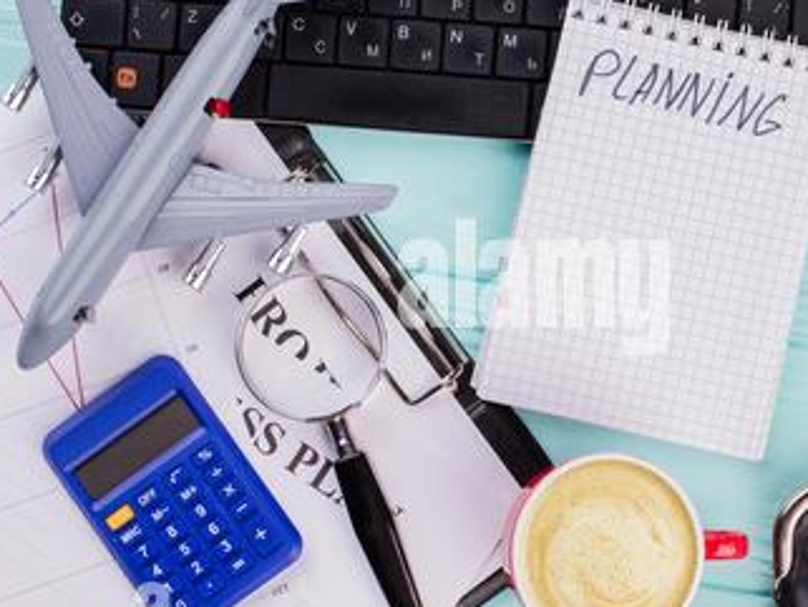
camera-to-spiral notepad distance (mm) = 692
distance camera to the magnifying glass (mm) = 696
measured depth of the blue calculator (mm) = 681
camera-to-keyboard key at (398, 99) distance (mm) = 683
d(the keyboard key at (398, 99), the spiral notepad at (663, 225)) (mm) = 106
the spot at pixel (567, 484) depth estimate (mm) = 653
